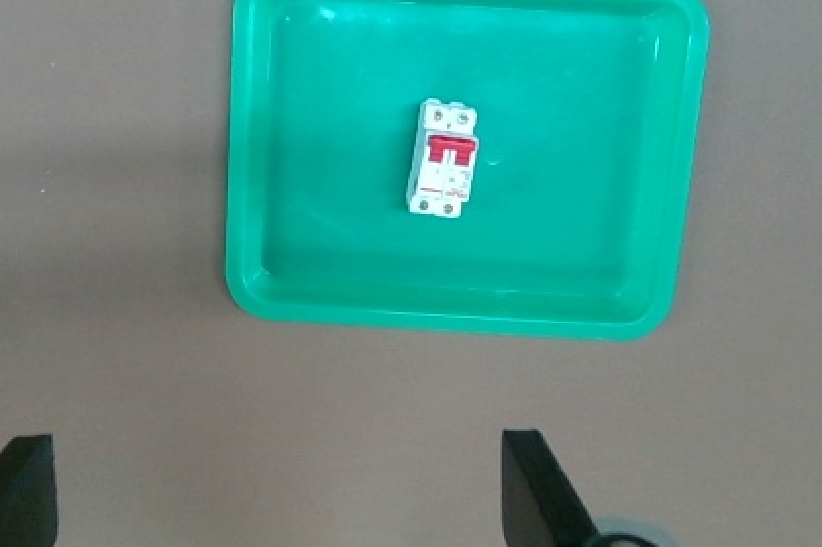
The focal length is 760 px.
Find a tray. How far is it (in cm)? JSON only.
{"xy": [579, 69], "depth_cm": 55.6}
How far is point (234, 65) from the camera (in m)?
0.54
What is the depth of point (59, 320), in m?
0.60
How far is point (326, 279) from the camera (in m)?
0.59
